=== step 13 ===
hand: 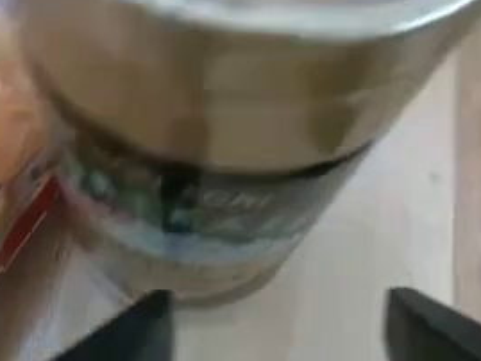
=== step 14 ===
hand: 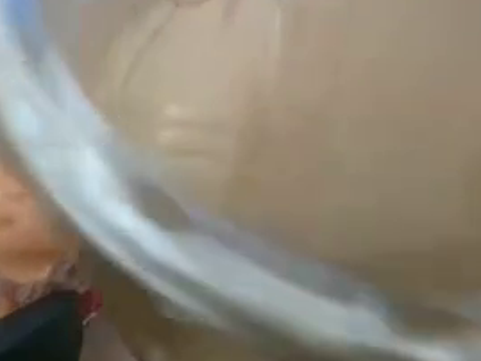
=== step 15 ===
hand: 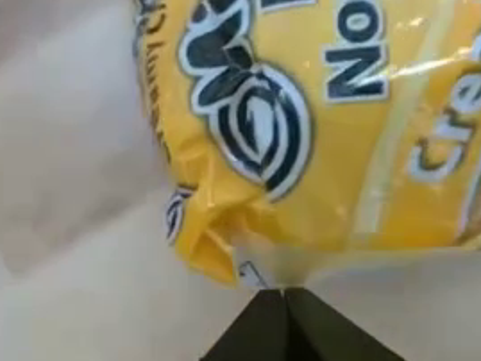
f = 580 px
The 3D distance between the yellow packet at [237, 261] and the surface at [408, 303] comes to 0.06 m.
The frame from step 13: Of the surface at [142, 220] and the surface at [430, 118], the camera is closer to the surface at [142, 220].
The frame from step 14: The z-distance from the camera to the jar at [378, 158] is 0.17 m.
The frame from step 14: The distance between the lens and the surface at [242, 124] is 0.17 m.
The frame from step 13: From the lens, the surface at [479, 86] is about 0.20 m away.
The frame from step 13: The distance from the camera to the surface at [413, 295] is 0.10 m.
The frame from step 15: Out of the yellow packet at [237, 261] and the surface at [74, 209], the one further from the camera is the surface at [74, 209].
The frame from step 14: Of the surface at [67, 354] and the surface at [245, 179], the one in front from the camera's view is the surface at [67, 354].
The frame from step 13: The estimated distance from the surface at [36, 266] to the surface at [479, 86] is 0.16 m.
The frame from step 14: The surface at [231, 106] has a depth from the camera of 0.18 m.
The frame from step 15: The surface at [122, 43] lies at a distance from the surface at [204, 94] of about 0.05 m.
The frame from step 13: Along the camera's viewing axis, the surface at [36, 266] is 0.15 m out.
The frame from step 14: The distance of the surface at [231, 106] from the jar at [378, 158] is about 0.05 m.
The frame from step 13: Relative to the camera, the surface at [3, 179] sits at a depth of 0.12 m.
